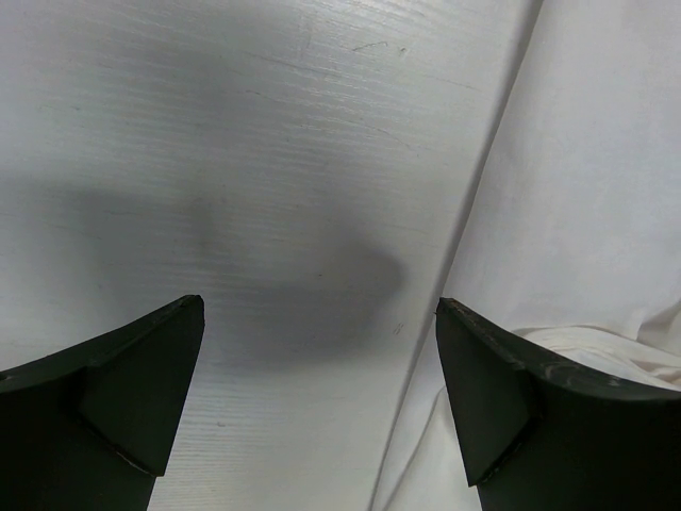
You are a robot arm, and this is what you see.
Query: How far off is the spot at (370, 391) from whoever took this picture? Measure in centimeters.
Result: Close to 20.8 cm.
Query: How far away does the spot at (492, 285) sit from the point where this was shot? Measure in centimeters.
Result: Approximately 18.1 cm.
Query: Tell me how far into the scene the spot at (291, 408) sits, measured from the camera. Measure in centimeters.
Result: The spot at (291, 408) sits about 20.5 cm away.
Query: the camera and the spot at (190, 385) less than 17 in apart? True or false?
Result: true
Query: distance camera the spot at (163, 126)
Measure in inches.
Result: 5.0 in.
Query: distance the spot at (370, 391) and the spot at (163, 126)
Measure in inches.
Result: 6.0 in or so.
